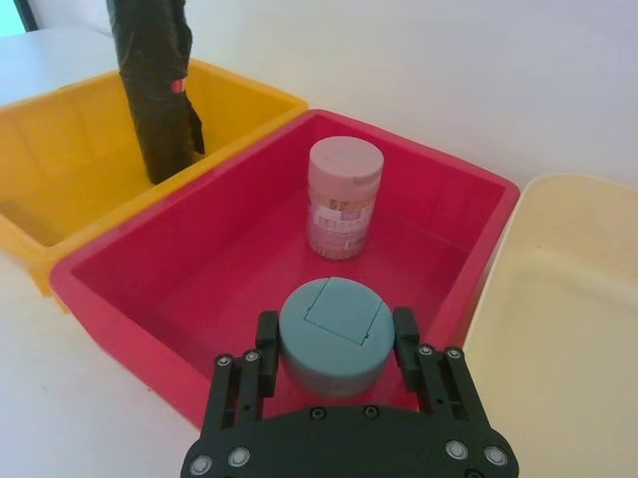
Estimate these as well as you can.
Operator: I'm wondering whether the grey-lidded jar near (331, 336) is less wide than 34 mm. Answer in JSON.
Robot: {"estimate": false}
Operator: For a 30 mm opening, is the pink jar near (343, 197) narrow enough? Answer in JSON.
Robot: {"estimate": false}
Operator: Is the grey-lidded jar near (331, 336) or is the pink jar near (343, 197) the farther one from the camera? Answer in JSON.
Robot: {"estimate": "pink jar"}
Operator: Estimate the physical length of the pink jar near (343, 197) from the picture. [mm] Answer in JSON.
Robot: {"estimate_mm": 89}
